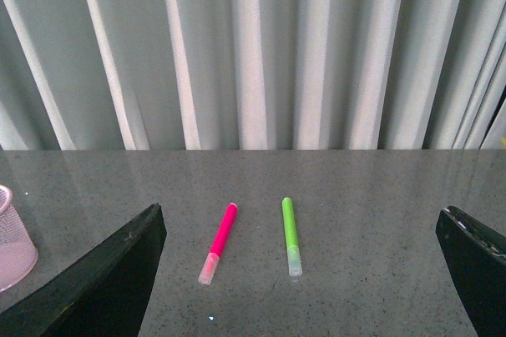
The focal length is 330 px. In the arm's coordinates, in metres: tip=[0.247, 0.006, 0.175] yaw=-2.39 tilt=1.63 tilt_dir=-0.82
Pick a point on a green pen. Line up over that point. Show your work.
Green pen: at (290, 234)
Spot straight below the gripper: below the image
Gap right in the image ≈ 0.014 m
Gap up in the image ≈ 0.264 m
Image right, in the arm's axes = (cos(yaw), sin(yaw)) = (cos(-2.39), sin(-2.39)) = (-0.731, -0.683)
Image up, in the arm's axes = (-sin(yaw), cos(yaw)) = (0.683, -0.731)
Move = gap right × image right + gap up × image up = 0.014 × (-0.731, -0.683) + 0.264 × (0.683, -0.731) = (0.170, -0.203) m
Goal = tip + move = (0.247, 0.006) + (0.170, -0.203) = (0.417, -0.197) m
Distance to move = √(0.170² + (-0.203)²) = 0.265 m
Already lined up (within 0.02 m)? 0.265 ≥ 0.02, so no
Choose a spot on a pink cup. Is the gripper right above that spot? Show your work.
Pink cup: at (11, 238)
Spot straight below the gripper: below the image
Gap right in the image ≈ -0.313 m
Gap up in the image ≈ 0.210 m
Image right, in the arm's axes = (cos(yaw), sin(yaw)) = (cos(-2.39), sin(-2.39)) = (-0.731, -0.683)
Image up, in the arm's axes = (-sin(yaw), cos(yaw)) = (0.683, -0.731)
Move = gap right × image right + gap up × image up = -0.313 × (-0.731, -0.683) + 0.210 × (0.683, -0.731) = (0.372, 0.060) m
Goal = tip + move = (0.247, 0.006) + (0.372, 0.060) = (0.619, 0.066) m
Distance to move = √(0.372² + 0.060²) = 0.377 m
Lined up (within 0.02 m)? 0.377 ≥ 0.02, so no
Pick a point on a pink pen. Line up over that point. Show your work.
Pink pen: at (219, 242)
Spot straight below the gripper: below the image
Gap right in the image ≈ -0.079 m
Gap up in the image ≈ 0.248 m
Image right, in the arm's axes = (cos(yaw), sin(yaw)) = (cos(-2.39), sin(-2.39)) = (-0.731, -0.683)
Image up, in the arm's axes = (-sin(yaw), cos(yaw)) = (0.683, -0.731)
Move = gap right × image right + gap up × image up = -0.079 × (-0.731, -0.683) + 0.248 × (0.683, -0.731) = (0.227, -0.127) m
Goal = tip + move = (0.247, 0.006) + (0.227, -0.127) = (0.474, -0.121) m
Distance to move = √(0.227² + (-0.127)²) = 0.260 m
Already lined up (within 0.02 m)? 0.260 ≥ 0.02, so no
